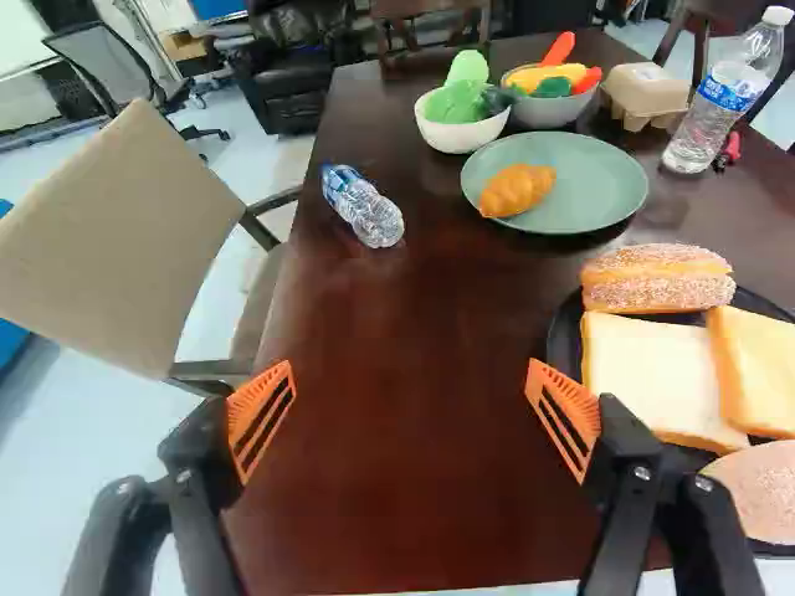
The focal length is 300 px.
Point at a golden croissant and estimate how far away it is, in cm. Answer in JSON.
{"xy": [517, 186], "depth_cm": 37.9}
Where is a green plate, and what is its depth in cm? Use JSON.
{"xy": [600, 186], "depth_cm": 42.5}
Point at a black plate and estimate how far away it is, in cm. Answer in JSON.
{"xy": [564, 344], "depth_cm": 29.1}
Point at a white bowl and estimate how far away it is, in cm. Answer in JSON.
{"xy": [467, 137], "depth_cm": 48.4}
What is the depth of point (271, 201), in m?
0.79
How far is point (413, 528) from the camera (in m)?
0.22
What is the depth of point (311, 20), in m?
2.03
